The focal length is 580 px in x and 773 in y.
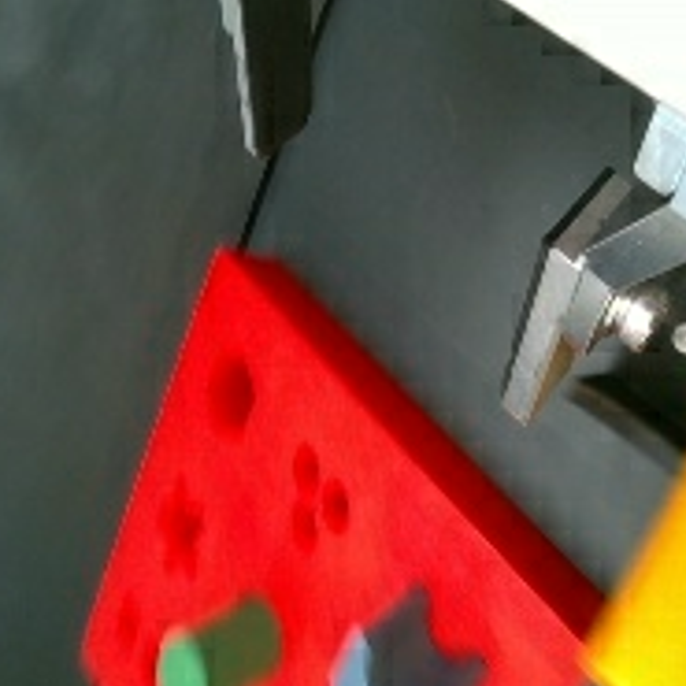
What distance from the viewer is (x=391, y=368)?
310mm

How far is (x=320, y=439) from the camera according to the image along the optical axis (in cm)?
27.5

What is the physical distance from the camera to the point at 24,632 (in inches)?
16.44

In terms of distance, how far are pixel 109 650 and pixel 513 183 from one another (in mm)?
317

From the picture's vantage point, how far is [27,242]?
33.7 cm

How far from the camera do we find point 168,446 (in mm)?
333

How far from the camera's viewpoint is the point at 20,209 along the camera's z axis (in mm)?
331

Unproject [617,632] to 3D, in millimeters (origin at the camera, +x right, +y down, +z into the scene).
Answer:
(77, 61, 158)

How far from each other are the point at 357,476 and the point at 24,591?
0.29m

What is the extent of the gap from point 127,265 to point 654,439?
29.0 cm

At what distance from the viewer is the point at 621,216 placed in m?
0.10

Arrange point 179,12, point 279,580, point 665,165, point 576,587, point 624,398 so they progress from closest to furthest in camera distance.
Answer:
point 665,165 < point 624,398 < point 576,587 < point 279,580 < point 179,12

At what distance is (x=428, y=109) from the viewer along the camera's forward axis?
30.0 centimetres

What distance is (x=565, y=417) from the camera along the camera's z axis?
0.858 ft

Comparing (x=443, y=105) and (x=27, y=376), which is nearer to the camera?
(x=443, y=105)

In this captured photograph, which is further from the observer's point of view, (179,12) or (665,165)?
(179,12)

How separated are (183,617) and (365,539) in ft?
0.42

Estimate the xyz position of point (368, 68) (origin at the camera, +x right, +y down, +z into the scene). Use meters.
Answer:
(0.014, -0.113, 0.319)

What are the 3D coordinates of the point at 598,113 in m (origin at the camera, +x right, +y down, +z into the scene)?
(0.113, -0.076, 0.255)

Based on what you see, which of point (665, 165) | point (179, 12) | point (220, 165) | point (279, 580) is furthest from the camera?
point (220, 165)

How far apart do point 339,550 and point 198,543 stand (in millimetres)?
93

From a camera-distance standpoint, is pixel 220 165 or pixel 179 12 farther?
pixel 220 165

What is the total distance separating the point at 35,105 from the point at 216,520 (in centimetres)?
19.5
